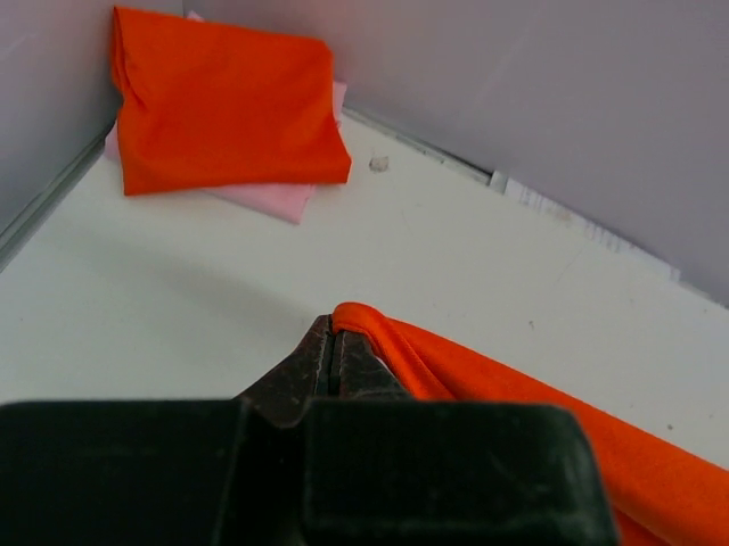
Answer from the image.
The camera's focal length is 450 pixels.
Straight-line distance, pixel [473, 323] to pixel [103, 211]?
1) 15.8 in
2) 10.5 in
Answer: 1
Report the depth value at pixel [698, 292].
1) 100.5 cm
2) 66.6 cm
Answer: 2
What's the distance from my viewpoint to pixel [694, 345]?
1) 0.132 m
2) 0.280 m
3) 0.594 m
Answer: 3
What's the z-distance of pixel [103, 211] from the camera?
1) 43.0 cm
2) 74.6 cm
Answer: 1
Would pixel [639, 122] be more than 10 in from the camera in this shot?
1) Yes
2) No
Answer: 1
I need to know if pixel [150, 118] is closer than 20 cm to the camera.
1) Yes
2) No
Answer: 2
